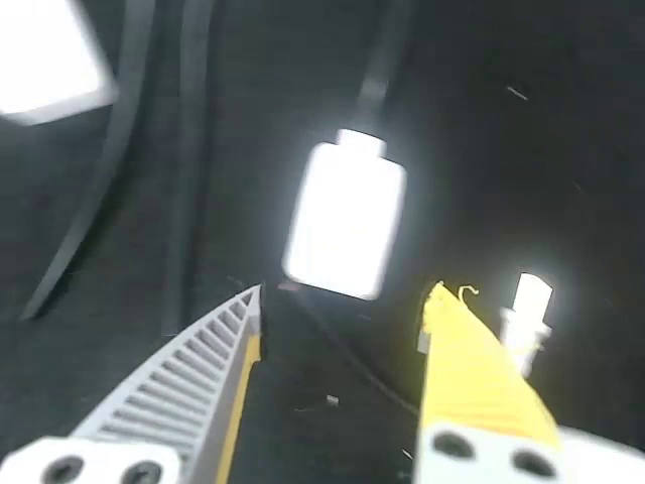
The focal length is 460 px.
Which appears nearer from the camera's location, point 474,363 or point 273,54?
point 474,363

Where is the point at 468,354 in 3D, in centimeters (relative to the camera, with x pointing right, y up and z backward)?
(3.4, -2.5, -9.9)

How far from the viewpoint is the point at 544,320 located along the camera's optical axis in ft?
0.631

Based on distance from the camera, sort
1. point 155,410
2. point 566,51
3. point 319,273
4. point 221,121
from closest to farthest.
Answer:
point 155,410
point 319,273
point 221,121
point 566,51

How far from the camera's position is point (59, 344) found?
16.6cm

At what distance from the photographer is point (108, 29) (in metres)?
0.155

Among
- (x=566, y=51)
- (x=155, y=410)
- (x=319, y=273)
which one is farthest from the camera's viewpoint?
(x=566, y=51)

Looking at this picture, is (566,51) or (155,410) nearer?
(155,410)

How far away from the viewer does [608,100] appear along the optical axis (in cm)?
19.7

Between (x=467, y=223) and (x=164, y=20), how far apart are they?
0.453 ft

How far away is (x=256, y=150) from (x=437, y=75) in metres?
0.080

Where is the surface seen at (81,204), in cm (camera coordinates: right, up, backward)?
(-8.3, 1.2, -16.7)

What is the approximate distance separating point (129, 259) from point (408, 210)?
10.9cm

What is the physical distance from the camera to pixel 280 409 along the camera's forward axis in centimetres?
17.8

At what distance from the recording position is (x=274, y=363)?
178 millimetres

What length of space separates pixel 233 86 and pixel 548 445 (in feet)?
0.497

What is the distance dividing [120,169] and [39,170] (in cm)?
2.7

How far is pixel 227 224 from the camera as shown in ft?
0.572

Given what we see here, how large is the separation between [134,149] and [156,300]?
5.6 centimetres

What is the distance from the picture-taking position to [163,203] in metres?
0.171

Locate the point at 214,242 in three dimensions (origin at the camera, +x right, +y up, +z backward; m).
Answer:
(-0.037, -0.002, -0.174)

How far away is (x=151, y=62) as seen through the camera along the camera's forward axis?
16.6 cm

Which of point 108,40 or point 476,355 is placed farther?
point 108,40
